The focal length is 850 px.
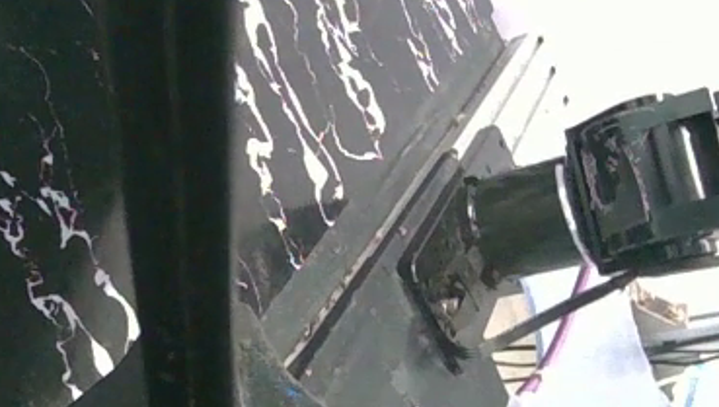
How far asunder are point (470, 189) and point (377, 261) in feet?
0.38

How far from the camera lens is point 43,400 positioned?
22.7cm

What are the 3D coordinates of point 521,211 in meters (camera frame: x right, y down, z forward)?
(0.087, 0.005, 0.491)

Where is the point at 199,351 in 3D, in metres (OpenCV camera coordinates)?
(-0.012, 0.011, 0.062)

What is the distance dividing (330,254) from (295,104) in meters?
0.07

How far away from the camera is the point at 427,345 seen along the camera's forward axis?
17.29 inches

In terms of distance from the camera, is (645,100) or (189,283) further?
(645,100)

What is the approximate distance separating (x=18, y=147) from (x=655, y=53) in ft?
1.98

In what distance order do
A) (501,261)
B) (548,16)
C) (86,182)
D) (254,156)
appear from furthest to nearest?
1. (548,16)
2. (501,261)
3. (254,156)
4. (86,182)

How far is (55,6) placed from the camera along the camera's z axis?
0.27 m

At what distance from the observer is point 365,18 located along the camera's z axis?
48.0 centimetres

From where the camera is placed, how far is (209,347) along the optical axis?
0.06 m

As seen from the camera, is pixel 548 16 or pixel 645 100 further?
pixel 548 16

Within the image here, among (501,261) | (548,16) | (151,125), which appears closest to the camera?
(151,125)

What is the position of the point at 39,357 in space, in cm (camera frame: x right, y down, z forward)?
(-9.1, 4.4, 22.9)

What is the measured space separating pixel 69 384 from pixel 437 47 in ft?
1.27

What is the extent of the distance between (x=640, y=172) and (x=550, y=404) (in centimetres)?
19.1

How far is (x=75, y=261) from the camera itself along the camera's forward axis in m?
0.25

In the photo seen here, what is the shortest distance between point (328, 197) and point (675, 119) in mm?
174

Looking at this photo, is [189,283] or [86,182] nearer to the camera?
[189,283]

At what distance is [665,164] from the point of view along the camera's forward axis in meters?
0.43

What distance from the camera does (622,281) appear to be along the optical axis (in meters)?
0.48

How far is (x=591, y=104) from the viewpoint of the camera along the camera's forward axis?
2.534ft
